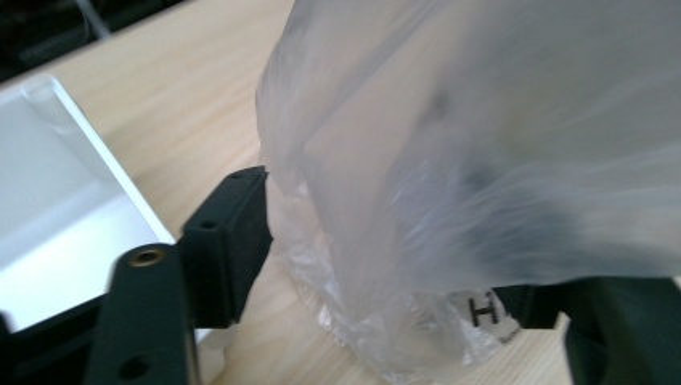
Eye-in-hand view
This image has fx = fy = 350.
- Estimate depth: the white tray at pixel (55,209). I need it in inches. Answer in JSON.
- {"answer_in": 10}
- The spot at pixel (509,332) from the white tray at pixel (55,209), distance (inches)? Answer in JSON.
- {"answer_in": 12}
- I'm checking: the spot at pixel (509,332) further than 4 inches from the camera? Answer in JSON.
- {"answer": true}
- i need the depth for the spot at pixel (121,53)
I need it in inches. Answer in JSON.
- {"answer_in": 14}
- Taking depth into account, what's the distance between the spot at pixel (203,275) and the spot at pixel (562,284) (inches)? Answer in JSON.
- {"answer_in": 3}
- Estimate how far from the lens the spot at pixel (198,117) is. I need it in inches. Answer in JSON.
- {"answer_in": 11}
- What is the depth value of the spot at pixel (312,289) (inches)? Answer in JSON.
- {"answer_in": 8}
